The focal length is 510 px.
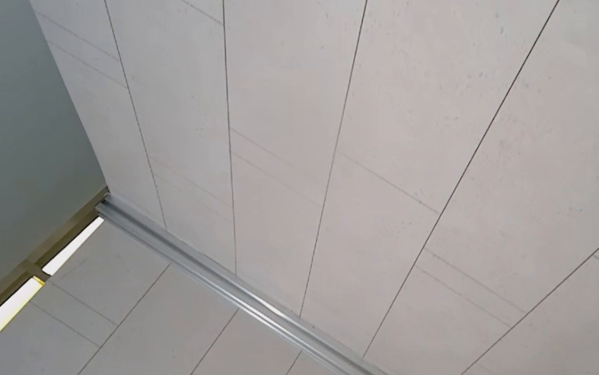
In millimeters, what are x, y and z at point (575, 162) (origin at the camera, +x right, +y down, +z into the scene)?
(203, -18, 347)

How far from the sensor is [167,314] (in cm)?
83.0

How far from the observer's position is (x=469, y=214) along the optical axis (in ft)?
1.458

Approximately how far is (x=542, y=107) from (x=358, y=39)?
14.6 centimetres

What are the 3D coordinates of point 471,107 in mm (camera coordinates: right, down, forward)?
(130, -56, 376)

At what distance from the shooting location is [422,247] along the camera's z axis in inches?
20.27

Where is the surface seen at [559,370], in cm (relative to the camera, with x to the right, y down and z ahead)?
(29.0, 19.1, 50.9)

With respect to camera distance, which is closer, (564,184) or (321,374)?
(564,184)

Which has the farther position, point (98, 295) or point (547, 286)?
point (98, 295)

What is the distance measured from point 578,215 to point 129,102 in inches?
20.17

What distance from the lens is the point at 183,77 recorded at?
0.569 m

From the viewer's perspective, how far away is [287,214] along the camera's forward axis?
0.627m

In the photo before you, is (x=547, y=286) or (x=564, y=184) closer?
(x=564, y=184)

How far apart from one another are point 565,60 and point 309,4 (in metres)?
0.194

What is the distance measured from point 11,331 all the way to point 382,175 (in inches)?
24.33

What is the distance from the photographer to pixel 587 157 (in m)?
0.339

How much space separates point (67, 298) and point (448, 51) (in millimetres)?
699

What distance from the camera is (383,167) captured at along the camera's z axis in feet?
1.560

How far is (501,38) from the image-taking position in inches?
12.99

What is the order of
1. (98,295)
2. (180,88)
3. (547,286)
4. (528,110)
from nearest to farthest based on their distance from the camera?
(528,110)
(547,286)
(180,88)
(98,295)

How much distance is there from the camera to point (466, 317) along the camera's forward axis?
21.58 inches

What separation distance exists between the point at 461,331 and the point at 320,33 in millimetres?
353

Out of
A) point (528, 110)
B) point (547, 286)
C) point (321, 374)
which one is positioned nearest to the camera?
point (528, 110)
